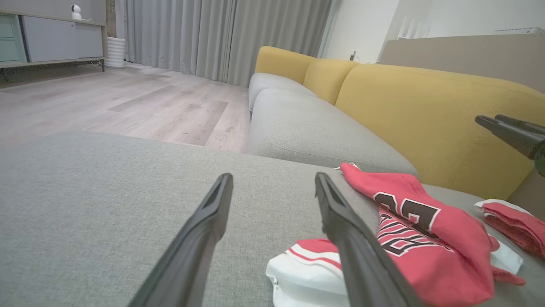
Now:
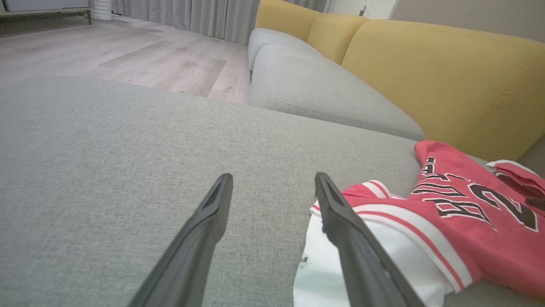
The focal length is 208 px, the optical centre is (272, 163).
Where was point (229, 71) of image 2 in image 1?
[231, 112]
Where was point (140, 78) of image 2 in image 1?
[146, 121]
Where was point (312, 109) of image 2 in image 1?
[305, 152]
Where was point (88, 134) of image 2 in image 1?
[91, 193]
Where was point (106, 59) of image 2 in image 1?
[115, 103]
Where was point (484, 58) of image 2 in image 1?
[465, 99]
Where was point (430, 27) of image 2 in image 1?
[413, 71]
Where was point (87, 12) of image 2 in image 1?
[101, 60]
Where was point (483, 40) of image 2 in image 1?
[462, 83]
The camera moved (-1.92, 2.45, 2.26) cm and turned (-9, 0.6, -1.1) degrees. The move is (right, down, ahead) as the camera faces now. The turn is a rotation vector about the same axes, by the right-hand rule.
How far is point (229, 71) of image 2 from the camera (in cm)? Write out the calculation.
Same point in image 1: (231, 112)
Lens distortion: small
With the camera's turn undone = (231, 112) rotated by (9, -0.6, 1.1) degrees = (228, 75)
Parallax in y = 75 − 71 = 4 px, too small to triangulate
Depth by eye ≈ 183.2 cm
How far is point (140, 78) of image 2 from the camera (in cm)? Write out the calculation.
Same point in image 1: (146, 121)
Lens distortion: small
With the camera's turn undone = (146, 121) rotated by (9, -0.6, 1.1) degrees = (138, 83)
Parallax in y = 83 − 78 = 5 px, too small to triangulate
Depth by eye ≈ 128.1 cm
